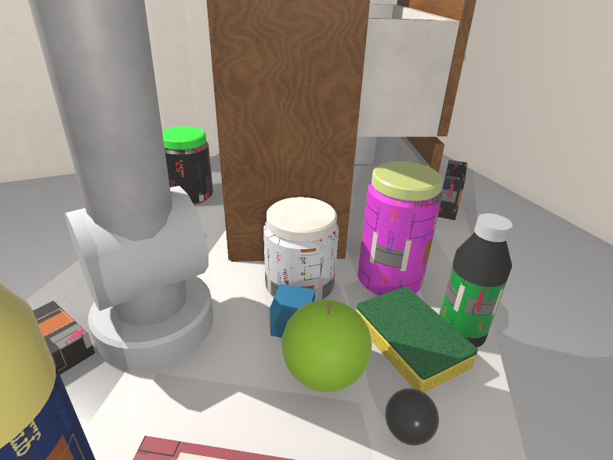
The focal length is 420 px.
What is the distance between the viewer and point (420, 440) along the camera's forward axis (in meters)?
0.323

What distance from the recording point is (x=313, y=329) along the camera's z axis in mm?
352

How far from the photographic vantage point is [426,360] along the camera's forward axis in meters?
0.384

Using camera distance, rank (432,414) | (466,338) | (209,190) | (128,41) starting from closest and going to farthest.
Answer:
(128,41), (432,414), (466,338), (209,190)

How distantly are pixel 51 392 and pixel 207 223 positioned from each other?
17.26 inches

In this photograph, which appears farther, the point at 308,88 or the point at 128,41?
the point at 308,88

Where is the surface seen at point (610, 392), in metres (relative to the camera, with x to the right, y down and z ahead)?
(1.108, 0.595, 1.519)

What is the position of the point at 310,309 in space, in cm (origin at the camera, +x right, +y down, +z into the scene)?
(0.4, 7.0, 37.0)

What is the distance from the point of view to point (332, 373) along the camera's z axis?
34.4 cm

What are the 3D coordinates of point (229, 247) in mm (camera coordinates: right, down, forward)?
(-100, 22, 541)

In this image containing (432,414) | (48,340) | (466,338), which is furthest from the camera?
(466,338)

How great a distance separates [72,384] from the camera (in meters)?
0.384

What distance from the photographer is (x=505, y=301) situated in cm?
193.5

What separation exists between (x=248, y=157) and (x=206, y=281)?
0.160 m

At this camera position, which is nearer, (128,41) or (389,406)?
(128,41)

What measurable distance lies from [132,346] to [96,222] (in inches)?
4.69

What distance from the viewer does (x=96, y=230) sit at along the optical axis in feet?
1.115

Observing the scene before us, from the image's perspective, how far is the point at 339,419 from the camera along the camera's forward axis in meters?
0.360

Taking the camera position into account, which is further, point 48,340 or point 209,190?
point 209,190

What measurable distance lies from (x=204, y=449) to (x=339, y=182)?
1.040 feet

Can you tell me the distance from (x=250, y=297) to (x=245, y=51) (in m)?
0.267

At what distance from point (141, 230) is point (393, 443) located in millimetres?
272

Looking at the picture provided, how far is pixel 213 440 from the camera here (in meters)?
0.341
